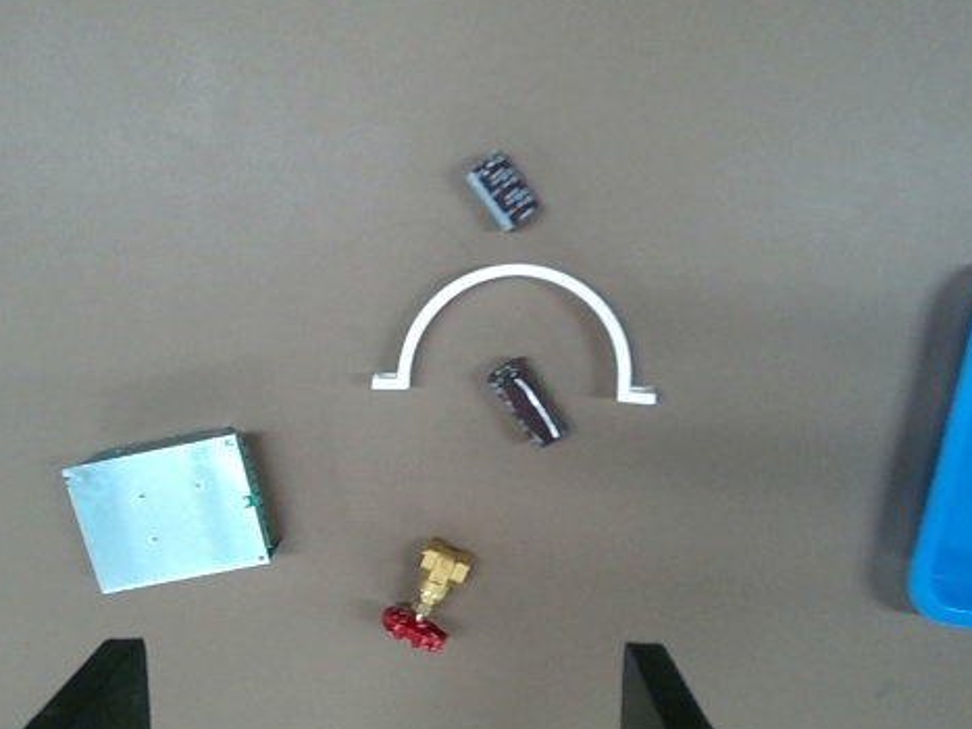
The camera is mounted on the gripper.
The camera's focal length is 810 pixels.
**Question:** In image terms, is the white curved clip at 519,269 left of the end effector? (Y/N)
**Answer:** N.

**Question:** How far forward until the jaws are level with the white curved clip at 519,269?
**Answer:** 39.7 cm.

**Question:** in gripper frame, up/down to the white curved clip at 519,269?
**Answer:** Up 10.4 cm.

